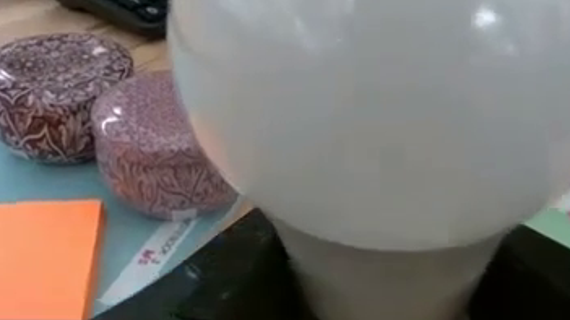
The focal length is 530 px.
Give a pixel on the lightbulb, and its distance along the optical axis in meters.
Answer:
(408, 59), 0.050 meters

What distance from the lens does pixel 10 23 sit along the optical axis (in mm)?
351

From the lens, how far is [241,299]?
0.222ft

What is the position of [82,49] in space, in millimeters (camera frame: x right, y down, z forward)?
(-88, -48, 230)

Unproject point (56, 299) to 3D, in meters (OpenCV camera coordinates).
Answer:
(-0.071, 0.043, 0.169)

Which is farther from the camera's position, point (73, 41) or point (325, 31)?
point (73, 41)

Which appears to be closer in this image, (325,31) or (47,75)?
(325,31)

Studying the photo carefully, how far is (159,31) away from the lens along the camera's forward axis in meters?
0.343

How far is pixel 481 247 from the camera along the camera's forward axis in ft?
0.227

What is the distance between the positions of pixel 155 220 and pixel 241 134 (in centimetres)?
15.2

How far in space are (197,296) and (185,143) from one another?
0.120 m

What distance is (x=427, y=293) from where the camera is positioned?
7.5 cm

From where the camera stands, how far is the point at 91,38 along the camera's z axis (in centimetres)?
23.9

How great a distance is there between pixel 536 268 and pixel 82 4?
36.4 centimetres

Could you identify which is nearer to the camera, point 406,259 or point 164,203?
point 406,259

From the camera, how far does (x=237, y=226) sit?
90 mm

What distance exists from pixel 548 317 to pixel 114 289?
0.146m

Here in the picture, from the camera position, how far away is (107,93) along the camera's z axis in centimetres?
20.2
